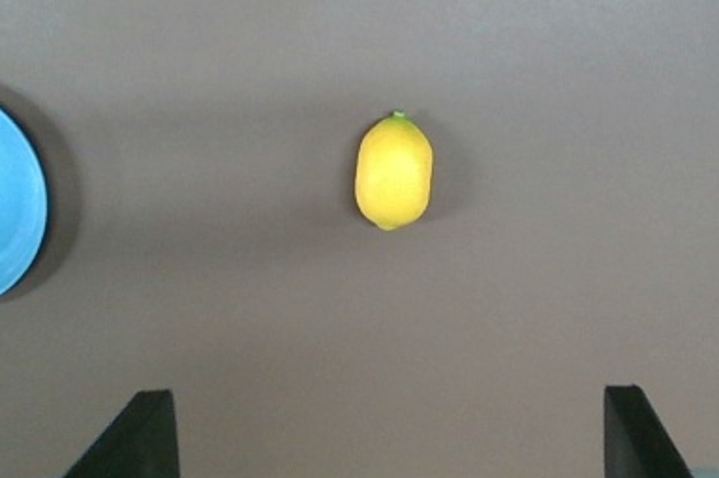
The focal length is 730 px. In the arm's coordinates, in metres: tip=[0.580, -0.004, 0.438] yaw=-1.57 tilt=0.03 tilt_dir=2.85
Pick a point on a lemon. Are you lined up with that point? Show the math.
Lemon: at (395, 150)
Spot straight below the gripper: (425, 136)
Error right in the image ~ -0.023 m
Error up in the image ~ -0.008 m
Image right, in the arm's axes = (cos(yaw), sin(yaw)) = (cos(-1.57), sin(-1.57)) = (0.001, -1.000)
Image up, in the arm's axes = (-sin(yaw), cos(yaw)) = (1.000, 0.001)
Move = error right * image right + error up * image up = -0.023 * (0.001, -1.000) + (-0.008) * (1.000, 0.001) = (-0.008, 0.023) m
Target = tip + move = (0.580, -0.004) + (-0.008, 0.023) = (0.572, 0.019) m
Distance to move = sqrt((-0.008)**2 + 0.023**2) = 0.024 m
Lined up (within 0.02 m)? 0.024 >= 0.02, so no
